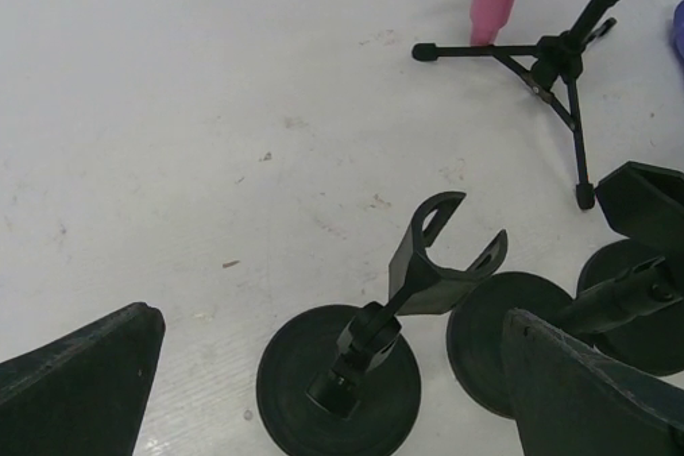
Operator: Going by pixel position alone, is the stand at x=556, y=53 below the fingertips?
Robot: No.
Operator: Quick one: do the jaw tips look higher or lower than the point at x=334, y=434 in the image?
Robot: In the image, the jaw tips appear higher than the point at x=334, y=434.
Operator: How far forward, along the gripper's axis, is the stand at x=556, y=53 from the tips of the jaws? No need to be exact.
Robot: It's 33 cm.
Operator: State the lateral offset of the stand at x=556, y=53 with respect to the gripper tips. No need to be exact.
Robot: Something like 16 cm right.
